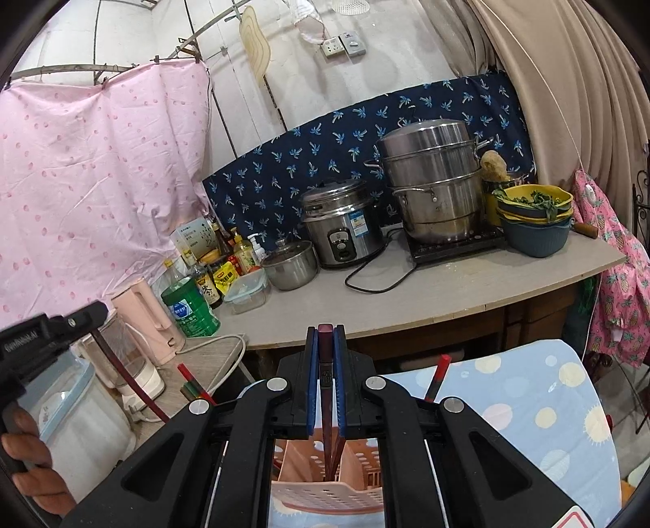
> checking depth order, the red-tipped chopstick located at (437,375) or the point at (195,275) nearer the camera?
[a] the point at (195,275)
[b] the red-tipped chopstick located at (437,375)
[b]
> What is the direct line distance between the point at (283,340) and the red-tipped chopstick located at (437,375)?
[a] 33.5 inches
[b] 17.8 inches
[b]
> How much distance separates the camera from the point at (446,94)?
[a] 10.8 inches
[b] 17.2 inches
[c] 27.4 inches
[c]
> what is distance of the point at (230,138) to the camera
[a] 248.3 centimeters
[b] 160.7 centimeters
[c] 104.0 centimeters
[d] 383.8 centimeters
[c]
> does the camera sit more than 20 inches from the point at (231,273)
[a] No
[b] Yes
[b]
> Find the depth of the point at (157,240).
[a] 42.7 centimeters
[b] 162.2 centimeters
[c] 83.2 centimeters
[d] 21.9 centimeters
[c]
